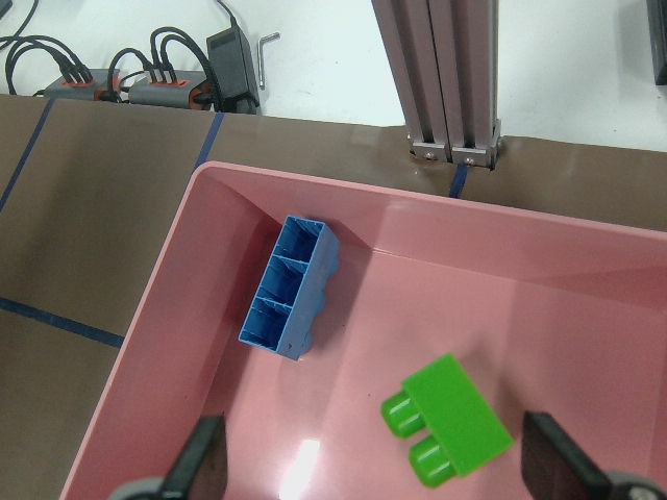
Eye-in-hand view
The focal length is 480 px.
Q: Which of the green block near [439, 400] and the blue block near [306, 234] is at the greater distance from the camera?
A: The blue block
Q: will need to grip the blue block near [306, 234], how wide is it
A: Approximately 5.0 centimeters
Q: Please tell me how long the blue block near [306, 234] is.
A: Approximately 9.9 centimeters
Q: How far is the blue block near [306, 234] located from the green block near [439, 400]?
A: Approximately 15.2 centimeters
